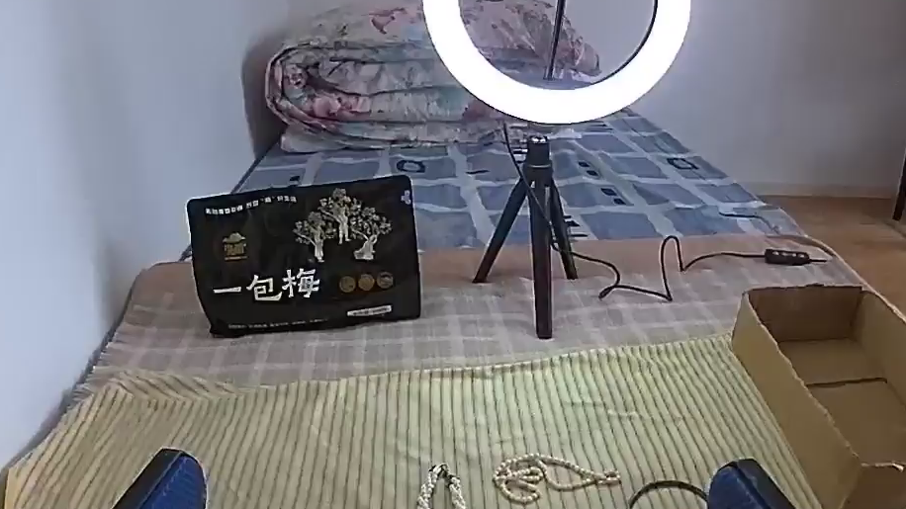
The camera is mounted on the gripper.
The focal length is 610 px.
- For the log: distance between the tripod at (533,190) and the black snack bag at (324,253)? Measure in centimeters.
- 22.5cm.
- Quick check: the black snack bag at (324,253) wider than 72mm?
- Yes.
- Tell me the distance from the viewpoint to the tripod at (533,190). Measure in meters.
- 0.625m.
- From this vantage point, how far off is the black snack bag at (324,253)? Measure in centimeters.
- 61.8cm.
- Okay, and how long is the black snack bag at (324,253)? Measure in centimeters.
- 23.5cm.
